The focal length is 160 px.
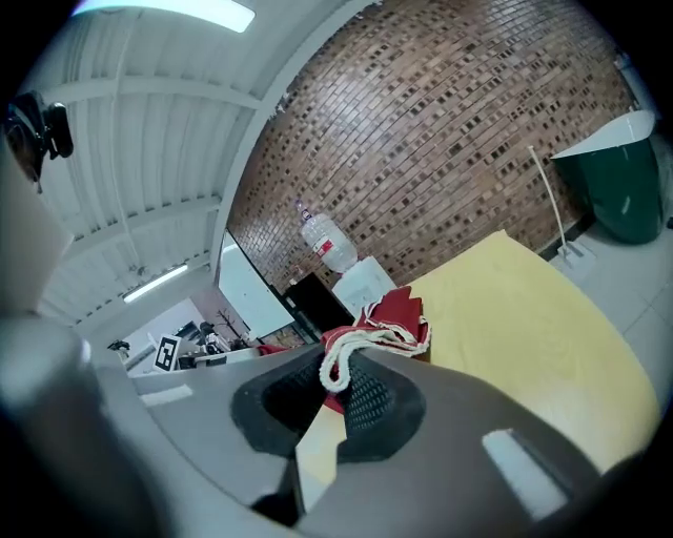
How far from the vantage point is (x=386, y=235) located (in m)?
1.19

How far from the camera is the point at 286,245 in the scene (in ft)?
5.61

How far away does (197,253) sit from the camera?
2771mm

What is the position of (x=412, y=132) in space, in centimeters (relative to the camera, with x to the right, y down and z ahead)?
(51.3, -87.8, 80.9)

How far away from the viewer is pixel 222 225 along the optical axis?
7.185 ft

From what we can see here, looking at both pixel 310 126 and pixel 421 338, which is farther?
pixel 310 126

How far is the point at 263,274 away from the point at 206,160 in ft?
5.57

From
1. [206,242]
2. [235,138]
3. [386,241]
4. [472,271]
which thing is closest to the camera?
[472,271]

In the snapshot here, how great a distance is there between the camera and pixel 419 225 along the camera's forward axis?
3.448ft

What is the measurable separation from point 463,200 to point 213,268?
419.4 cm

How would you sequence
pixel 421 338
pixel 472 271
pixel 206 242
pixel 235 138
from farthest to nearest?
1. pixel 206 242
2. pixel 235 138
3. pixel 472 271
4. pixel 421 338

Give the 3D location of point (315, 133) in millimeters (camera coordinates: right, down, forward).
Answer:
(-156, -1075, 1078)

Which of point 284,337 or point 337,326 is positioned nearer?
point 337,326

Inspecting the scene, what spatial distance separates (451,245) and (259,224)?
1.96 meters

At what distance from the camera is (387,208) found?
1.10 m

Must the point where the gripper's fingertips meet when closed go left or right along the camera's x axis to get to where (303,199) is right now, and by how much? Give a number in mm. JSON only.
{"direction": "left", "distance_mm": 285}

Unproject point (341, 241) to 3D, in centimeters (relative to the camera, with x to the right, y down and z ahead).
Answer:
(4.2, -17.0, 110.1)

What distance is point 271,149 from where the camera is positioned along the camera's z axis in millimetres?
1301

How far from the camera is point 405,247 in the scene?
116.2cm

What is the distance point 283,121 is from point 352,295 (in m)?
1.65

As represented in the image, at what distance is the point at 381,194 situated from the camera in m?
1.09

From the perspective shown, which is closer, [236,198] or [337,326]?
[337,326]

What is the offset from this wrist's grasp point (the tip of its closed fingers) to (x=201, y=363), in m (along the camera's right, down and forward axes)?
(-0.199, 0.098, 0.072)

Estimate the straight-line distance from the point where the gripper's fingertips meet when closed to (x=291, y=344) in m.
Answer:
1.97

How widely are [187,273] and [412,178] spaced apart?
14.321 feet

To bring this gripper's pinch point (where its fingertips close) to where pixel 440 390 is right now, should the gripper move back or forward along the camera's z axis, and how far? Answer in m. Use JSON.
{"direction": "back", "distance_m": 0.056}

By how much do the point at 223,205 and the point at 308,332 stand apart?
7.163 ft
